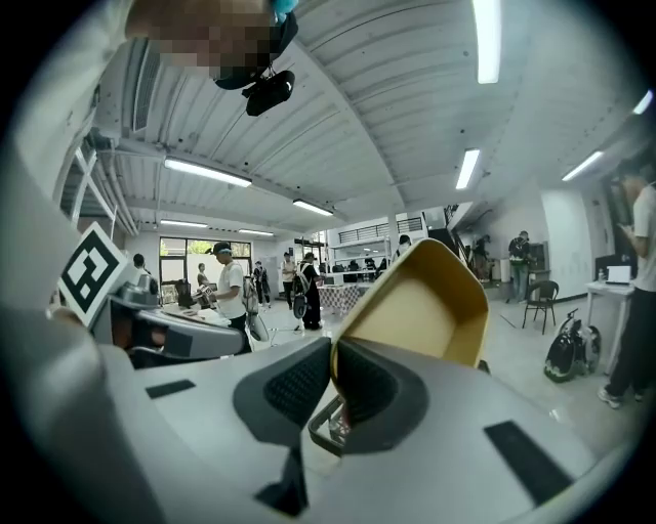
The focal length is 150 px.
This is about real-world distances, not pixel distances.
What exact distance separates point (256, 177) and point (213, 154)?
0.860 m

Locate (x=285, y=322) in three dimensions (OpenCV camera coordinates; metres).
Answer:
(-1.092, 1.457, 3.364)

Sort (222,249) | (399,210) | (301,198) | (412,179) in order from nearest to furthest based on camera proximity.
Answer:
(222,249) < (412,179) < (301,198) < (399,210)

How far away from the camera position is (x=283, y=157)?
203.8cm

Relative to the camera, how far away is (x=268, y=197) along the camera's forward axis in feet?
10.441

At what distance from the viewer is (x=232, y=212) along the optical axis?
367.7 cm

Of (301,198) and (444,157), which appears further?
(301,198)

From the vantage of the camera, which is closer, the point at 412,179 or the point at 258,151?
the point at 258,151

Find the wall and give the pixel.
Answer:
(567, 230)

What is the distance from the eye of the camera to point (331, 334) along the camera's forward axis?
2621 millimetres

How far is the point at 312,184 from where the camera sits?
2937 mm

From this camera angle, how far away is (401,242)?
7.968ft

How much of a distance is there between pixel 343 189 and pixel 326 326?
9.762ft

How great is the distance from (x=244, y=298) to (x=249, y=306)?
112 mm

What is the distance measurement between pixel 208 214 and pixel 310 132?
10.757 ft

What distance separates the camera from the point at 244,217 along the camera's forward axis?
401.5 centimetres

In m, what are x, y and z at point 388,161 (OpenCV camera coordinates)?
(0.953, -1.679, 2.261)

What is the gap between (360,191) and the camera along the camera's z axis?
3.395 metres
